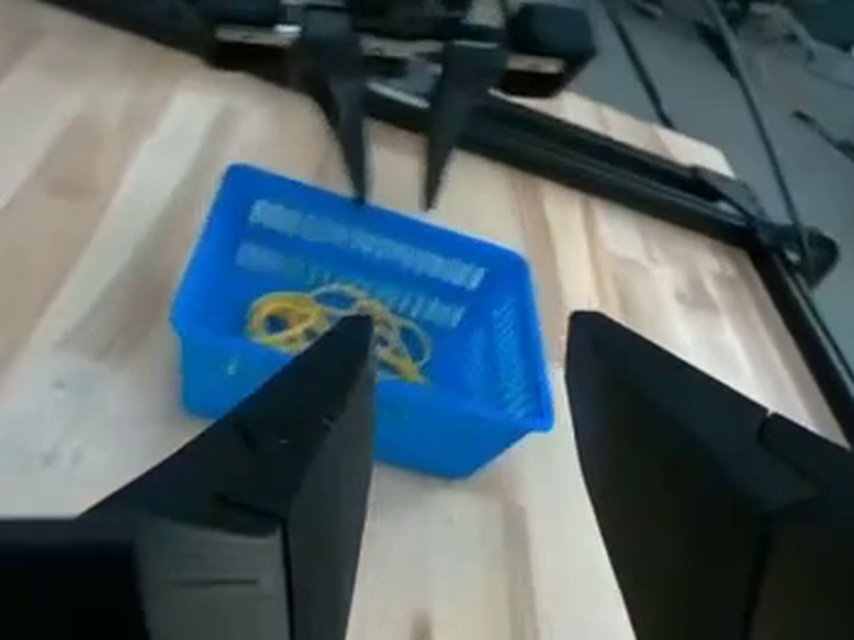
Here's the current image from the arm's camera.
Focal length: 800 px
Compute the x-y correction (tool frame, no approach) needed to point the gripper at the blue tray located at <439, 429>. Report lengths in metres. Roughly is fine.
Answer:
0.00 m to the left; 0.13 m down
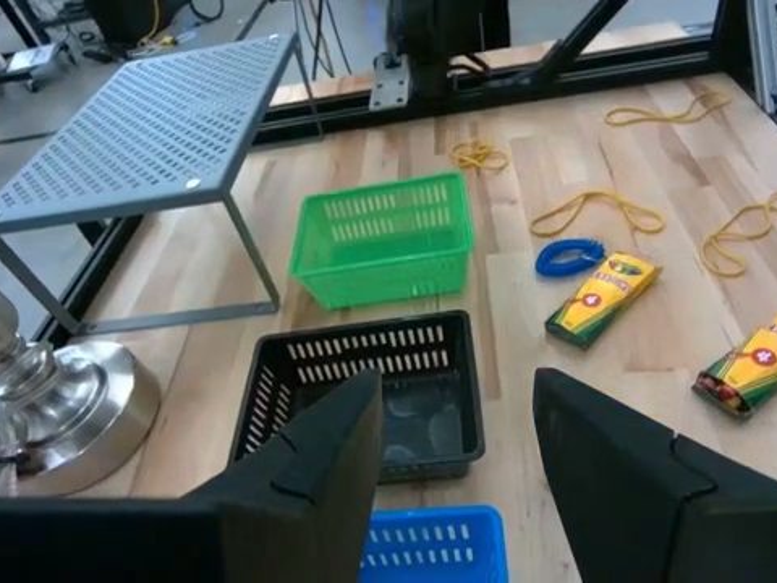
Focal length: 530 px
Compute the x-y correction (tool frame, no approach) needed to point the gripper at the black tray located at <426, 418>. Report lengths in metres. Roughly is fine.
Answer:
0.00 m to the left; 0.15 m down
